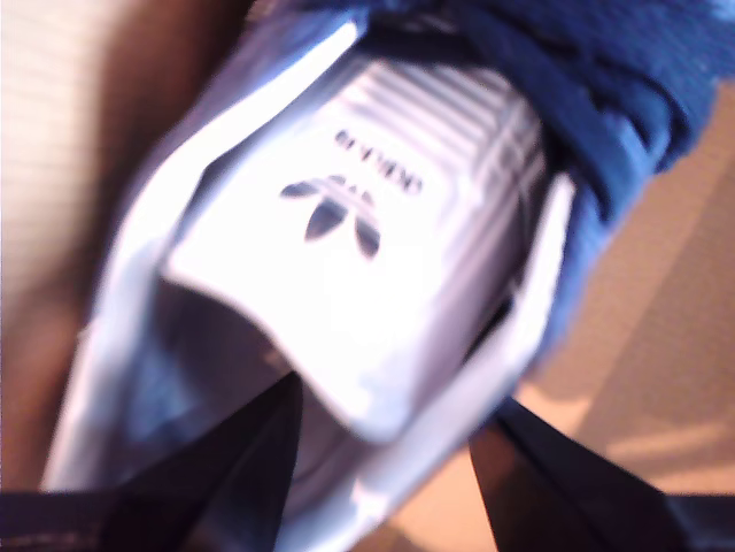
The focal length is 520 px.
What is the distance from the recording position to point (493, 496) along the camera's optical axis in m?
0.110

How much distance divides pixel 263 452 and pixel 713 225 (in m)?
0.137

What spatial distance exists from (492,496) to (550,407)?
6.9cm

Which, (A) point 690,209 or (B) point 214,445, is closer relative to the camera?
(B) point 214,445

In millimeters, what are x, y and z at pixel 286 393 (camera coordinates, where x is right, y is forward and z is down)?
(-20, 116, 26)

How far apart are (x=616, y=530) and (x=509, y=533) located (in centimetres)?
4.1

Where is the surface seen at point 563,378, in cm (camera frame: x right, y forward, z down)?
(6.1, 16.8, 3.3)

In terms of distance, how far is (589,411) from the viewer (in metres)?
0.168

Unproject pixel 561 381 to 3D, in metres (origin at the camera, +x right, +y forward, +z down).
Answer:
(0.060, 0.168, 0.034)

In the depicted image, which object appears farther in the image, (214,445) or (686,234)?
(686,234)

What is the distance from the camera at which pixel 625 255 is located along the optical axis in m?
0.157

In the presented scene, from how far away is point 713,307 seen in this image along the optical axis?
15.5 centimetres

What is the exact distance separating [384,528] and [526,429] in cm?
11.4

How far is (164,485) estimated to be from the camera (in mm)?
80

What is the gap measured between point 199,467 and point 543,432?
2.42 inches

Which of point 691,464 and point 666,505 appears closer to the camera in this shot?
point 666,505

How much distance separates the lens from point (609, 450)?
0.170 meters

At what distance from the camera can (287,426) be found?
4.45 inches

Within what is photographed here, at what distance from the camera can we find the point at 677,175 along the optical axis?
0.150 meters

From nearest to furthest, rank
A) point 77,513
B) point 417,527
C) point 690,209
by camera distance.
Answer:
point 77,513, point 690,209, point 417,527

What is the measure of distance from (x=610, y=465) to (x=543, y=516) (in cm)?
1.4

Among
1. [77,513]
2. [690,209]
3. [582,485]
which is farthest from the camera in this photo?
[690,209]

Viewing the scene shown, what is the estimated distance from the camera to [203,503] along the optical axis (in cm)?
7.6
